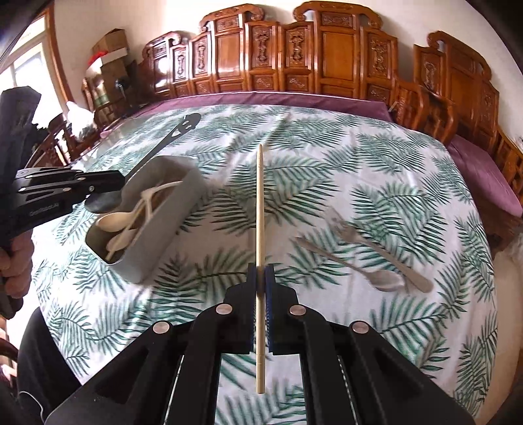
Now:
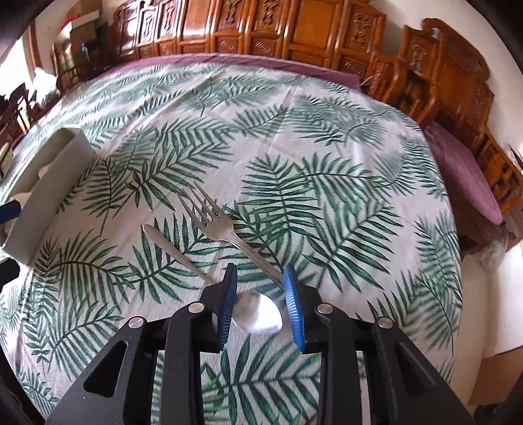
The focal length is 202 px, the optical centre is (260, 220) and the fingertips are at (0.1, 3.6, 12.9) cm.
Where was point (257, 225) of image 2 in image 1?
[371, 231]
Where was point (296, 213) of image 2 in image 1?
[389, 222]
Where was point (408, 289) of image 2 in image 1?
[458, 262]
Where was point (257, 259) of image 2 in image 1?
[380, 251]
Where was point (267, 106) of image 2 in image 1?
[342, 146]
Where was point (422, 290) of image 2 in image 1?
[466, 263]
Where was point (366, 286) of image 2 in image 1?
[435, 261]
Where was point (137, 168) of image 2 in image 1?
[264, 196]
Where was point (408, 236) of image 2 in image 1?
[451, 230]
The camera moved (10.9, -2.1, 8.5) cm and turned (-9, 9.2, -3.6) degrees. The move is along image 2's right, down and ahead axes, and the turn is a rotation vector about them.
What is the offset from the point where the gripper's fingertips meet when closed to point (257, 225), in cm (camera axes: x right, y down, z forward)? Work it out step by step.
In image 1: (371, 231)
Lens distortion: too large to triangulate
Depth ≈ 17.4 cm
Right of the camera = (x - centre x) * depth / focal length = (257 - 260) * 17.4 / 202 = -0.3 cm
Down from the camera = (y - centre y) * depth / focal length = (225 - 220) * 17.4 / 202 = 0.4 cm
Offset = (right, down, depth) - fingertips = (-0.3, 0.4, 17.4) - (0.1, 3.6, 12.9) = (-0.4, -3.2, 4.5) cm
Would the fingertips close on that exact spot? no
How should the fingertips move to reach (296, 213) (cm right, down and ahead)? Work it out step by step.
In image 1: (389, 222)
Lens distortion: too large to triangulate
Depth ≈ 18.3 cm
Right of the camera = (x - centre x) * depth / focal length = (296 - 260) * 18.3 / 202 = 3.3 cm
Down from the camera = (y - centre y) * depth / focal length = (213 - 220) * 18.3 / 202 = -0.6 cm
Offset = (right, down, depth) - fingertips = (3.3, -0.6, 18.3) - (0.1, 3.6, 12.9) = (3.2, -4.2, 5.4) cm
Would the fingertips close on that exact spot? no
